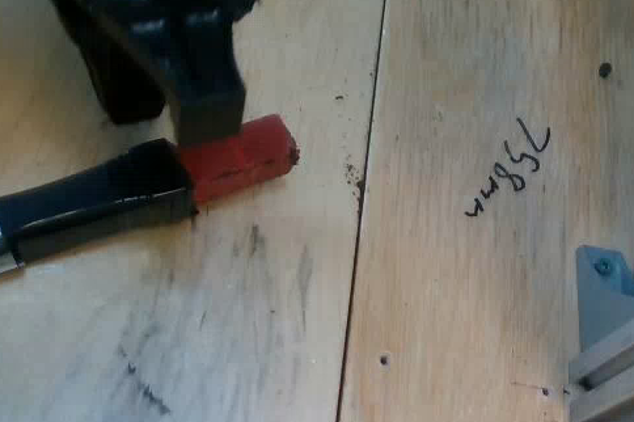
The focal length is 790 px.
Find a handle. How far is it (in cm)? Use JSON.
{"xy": [142, 188], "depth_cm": 30.3}
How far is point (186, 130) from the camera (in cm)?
23.9
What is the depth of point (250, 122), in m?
0.33
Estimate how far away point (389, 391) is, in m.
0.32
